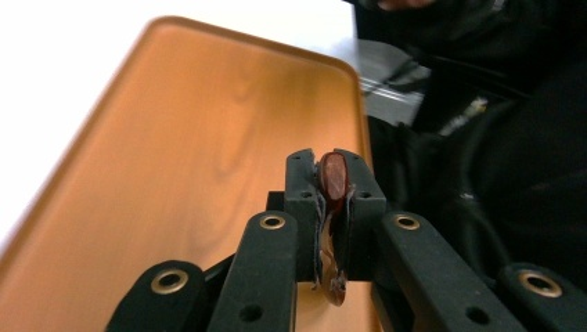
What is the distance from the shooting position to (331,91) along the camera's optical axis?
37.5 centimetres

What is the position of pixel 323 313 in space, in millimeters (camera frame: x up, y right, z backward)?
(-112, 23, -227)

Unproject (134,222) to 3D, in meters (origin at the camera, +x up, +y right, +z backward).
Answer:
(-0.043, -0.122, -0.231)

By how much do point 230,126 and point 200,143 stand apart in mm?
37

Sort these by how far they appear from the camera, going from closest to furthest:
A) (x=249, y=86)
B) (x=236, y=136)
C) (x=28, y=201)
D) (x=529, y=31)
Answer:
(x=28, y=201) < (x=236, y=136) < (x=249, y=86) < (x=529, y=31)

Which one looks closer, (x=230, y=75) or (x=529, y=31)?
(x=230, y=75)

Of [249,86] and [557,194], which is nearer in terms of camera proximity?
[557,194]

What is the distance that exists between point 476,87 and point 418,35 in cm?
13.3

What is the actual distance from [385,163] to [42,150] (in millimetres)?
336

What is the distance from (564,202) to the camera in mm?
236

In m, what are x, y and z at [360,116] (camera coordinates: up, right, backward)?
(0.059, 0.080, -0.358)

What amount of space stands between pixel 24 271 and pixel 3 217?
46 mm

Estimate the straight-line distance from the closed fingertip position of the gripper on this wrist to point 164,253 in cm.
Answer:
16.4

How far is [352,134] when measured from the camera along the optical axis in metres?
0.342

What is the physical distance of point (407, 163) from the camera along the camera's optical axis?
353mm

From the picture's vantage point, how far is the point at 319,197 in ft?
0.281

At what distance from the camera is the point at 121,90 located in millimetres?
296

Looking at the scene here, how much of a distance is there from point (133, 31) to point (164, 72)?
3.16 inches

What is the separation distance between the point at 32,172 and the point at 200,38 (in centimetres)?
23.0

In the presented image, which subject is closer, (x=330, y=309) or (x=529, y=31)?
(x=330, y=309)

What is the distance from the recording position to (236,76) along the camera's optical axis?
1.141ft

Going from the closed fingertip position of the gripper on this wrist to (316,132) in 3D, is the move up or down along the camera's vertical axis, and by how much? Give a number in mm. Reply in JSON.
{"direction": "up", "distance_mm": 45}

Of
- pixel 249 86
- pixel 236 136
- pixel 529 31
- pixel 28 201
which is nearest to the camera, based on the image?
pixel 28 201

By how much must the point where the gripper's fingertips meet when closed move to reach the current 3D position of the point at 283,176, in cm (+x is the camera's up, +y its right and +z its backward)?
(-0.2, -2.0, -17.5)

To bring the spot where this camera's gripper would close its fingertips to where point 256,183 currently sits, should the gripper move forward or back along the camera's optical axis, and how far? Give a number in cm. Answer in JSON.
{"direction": "forward", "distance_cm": 16.4}

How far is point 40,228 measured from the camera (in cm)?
21.2

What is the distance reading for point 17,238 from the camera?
200 mm
